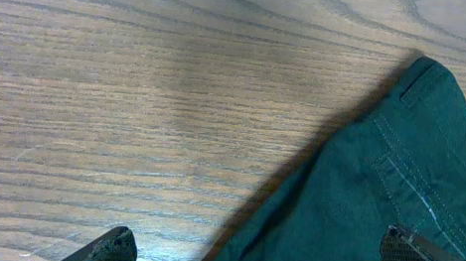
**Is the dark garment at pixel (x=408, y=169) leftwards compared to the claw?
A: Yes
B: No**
B

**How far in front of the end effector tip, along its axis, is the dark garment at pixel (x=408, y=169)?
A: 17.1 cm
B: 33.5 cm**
A

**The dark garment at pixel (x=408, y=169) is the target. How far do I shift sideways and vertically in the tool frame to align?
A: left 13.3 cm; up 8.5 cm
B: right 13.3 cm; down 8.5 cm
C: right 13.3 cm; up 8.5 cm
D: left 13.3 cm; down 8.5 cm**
B

